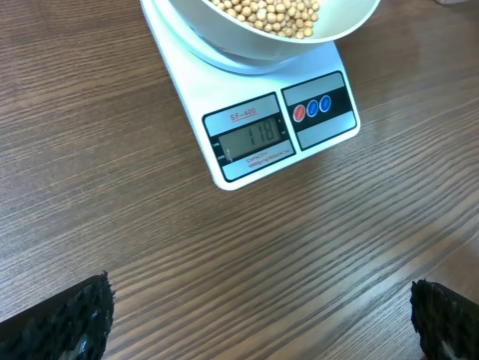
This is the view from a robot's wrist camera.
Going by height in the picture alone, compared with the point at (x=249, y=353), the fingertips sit higher.
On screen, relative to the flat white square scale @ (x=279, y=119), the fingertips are lower.
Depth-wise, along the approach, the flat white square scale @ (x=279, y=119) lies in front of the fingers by 195 millimetres.
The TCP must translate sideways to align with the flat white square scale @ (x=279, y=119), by 8 millimetres to the right.
